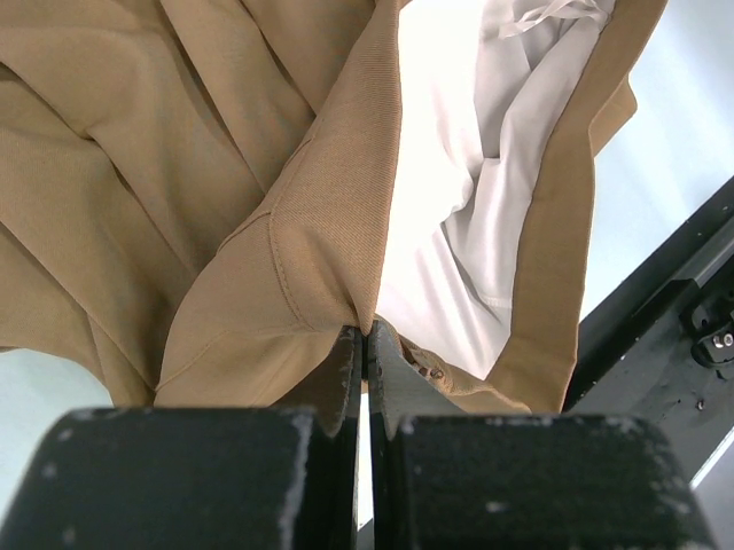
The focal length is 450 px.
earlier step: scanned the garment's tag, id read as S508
### Tell me if the spot at [677, 311] is nearer to the camera than 0.6 m.
yes

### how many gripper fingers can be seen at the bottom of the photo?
two

### Report the depth value at point [679, 266]. No need to be exact.
0.37 m

### Tell me how far into the scene point [474, 261] sits, measured from the camera. No need to be exact.
0.26 m

### Compute the norm of the vector from point [474, 261] to the spot at [677, 311]. No need to be exact.
0.21 m

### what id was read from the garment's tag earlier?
S508

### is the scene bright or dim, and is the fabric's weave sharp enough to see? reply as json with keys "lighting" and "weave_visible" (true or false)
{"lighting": "bright", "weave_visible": true}

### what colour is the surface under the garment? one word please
white

